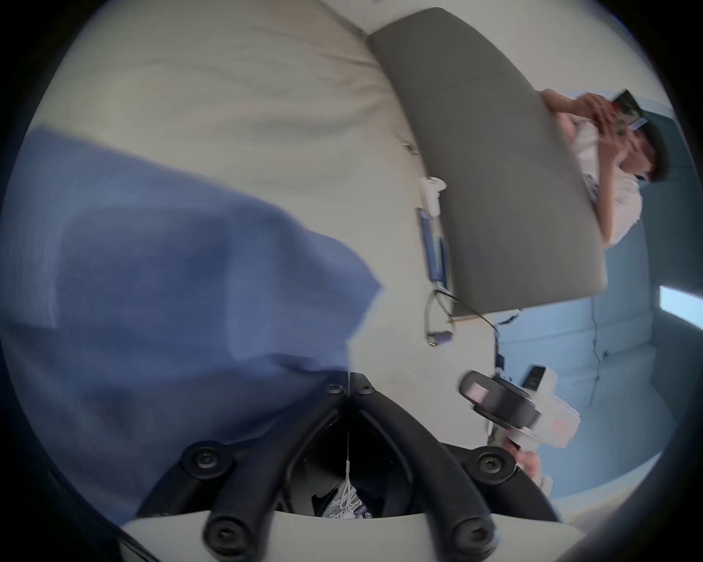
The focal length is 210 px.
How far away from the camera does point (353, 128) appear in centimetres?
24.3

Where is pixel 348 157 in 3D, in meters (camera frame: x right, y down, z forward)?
(-0.004, -0.150, 0.221)

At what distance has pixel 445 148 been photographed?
0.508 metres

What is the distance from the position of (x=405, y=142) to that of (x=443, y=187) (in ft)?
0.519

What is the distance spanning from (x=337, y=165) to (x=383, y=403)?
21.6cm

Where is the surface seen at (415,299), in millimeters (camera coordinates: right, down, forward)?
(98, 28, 313)

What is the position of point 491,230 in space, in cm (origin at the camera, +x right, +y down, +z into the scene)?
(37.3, -13.9, 46.5)

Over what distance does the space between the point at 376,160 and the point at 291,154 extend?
0.596 feet

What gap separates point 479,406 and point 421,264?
256 millimetres

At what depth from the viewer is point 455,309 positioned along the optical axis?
0.519 metres

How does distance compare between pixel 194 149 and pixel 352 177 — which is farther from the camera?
pixel 352 177

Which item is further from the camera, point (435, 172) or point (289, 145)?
point (435, 172)

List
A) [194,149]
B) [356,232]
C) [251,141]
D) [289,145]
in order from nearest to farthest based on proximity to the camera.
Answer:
1. [194,149]
2. [251,141]
3. [289,145]
4. [356,232]

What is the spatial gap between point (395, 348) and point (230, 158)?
0.816 ft

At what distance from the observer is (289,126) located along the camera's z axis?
150mm

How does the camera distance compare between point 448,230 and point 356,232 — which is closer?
point 356,232

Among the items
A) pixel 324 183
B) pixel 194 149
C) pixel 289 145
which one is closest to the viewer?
pixel 194 149

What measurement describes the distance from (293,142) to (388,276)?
7.28 inches

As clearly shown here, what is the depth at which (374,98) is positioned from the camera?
350mm

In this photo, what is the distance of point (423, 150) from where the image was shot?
56.1 centimetres

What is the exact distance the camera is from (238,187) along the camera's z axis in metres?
0.113

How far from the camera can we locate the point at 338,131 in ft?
0.698

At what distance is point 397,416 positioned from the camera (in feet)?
0.215
